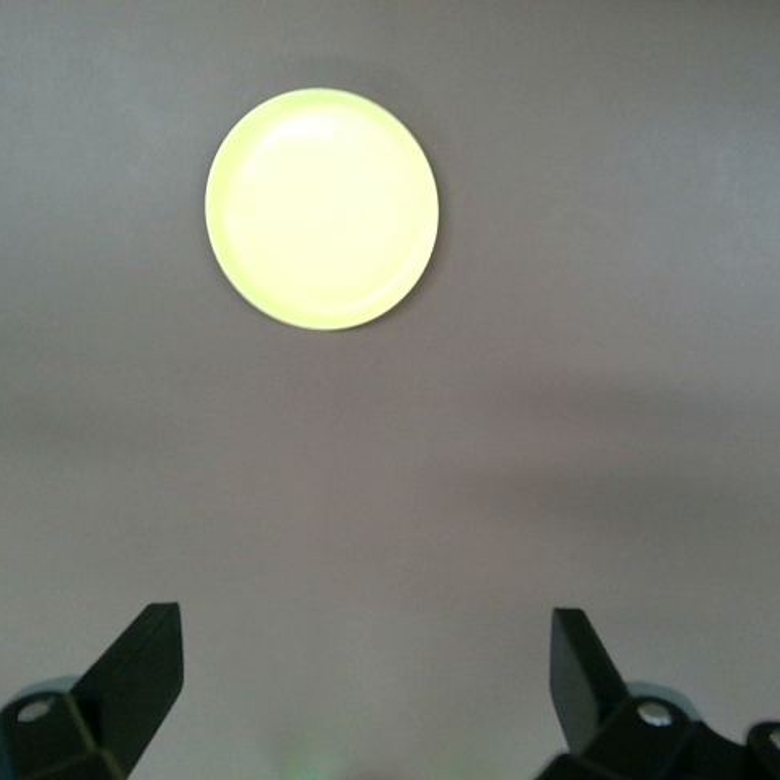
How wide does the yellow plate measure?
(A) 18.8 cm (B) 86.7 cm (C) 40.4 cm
A
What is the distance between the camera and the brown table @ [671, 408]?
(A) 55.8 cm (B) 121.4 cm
A
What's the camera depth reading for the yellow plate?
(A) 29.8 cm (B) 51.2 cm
B
